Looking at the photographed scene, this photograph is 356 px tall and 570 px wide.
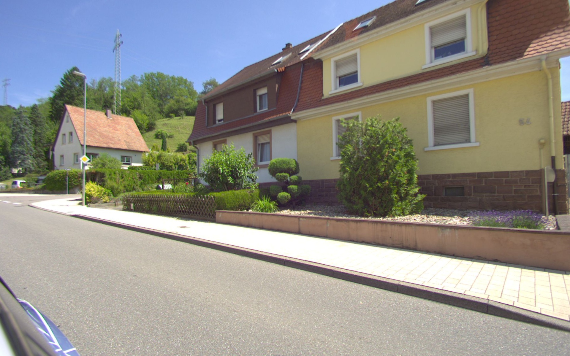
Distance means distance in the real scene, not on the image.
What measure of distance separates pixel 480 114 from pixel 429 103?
1.49m

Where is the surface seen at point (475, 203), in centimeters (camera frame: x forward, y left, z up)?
(861, -566, -75)

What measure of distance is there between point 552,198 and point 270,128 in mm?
10483

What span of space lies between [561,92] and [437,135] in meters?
3.00

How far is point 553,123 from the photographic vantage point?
747 centimetres

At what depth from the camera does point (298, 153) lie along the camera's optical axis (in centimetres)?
1317

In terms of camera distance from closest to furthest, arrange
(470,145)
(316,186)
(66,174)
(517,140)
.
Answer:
(517,140)
(470,145)
(316,186)
(66,174)

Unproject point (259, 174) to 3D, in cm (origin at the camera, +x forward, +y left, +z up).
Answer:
(1488, 107, 10)

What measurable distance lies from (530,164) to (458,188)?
6.05 ft

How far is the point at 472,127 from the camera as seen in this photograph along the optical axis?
28.6 ft

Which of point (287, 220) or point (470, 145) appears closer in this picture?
point (287, 220)

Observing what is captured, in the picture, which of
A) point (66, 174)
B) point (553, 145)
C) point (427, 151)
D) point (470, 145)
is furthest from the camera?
point (66, 174)

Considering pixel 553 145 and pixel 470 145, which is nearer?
pixel 553 145

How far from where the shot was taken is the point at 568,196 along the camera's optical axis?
7290mm

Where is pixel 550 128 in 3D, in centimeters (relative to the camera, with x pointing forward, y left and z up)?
(756, -690, 120)

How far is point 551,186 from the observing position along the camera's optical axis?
7.19 meters

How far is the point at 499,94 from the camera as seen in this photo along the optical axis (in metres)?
8.31

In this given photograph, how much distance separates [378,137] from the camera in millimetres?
8142

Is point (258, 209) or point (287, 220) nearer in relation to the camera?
point (287, 220)

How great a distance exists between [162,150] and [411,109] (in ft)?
156

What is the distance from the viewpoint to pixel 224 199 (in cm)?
996

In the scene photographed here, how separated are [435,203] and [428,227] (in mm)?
4279

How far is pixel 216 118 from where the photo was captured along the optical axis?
17.6 m
